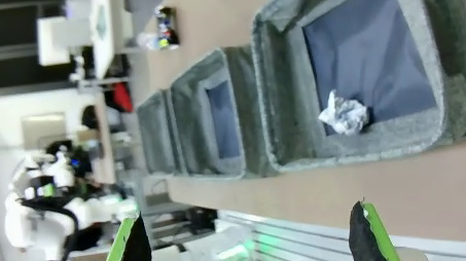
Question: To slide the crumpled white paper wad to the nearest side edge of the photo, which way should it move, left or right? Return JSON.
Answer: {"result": "right"}

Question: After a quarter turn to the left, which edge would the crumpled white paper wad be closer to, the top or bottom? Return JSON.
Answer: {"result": "top"}

